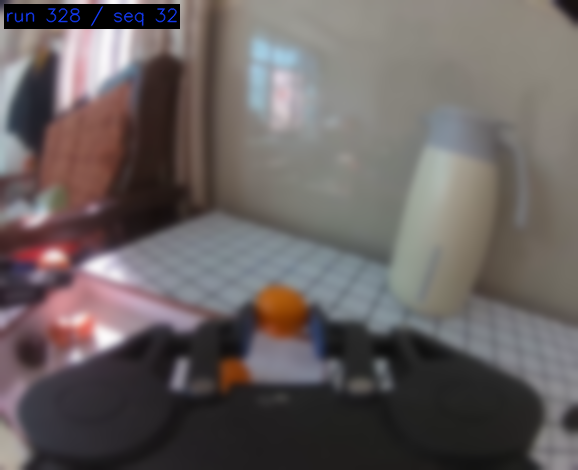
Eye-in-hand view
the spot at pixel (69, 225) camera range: 0.38 m
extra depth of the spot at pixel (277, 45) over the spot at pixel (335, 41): 0.06 m
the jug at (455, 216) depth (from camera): 0.26 m
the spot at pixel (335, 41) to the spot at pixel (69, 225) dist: 0.59 m
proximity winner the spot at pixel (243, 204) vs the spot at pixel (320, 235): the spot at pixel (320, 235)
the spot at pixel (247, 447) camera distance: 0.04 m
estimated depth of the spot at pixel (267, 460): 0.04 m
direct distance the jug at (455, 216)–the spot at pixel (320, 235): 0.30 m
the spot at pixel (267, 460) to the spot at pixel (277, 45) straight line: 0.60 m
